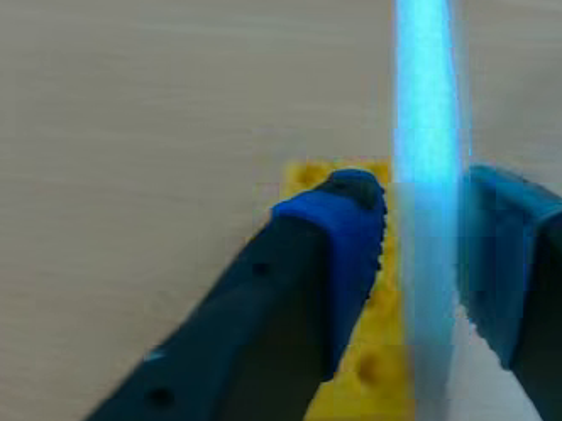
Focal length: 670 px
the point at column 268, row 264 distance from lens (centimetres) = 10.9
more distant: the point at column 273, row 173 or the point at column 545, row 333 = point at column 273, row 173
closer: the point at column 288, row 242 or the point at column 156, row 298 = point at column 288, row 242
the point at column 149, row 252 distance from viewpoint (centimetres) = 17.7
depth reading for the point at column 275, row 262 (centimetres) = 10.9
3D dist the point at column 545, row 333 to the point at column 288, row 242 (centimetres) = 4.7
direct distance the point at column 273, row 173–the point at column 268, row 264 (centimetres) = 7.9
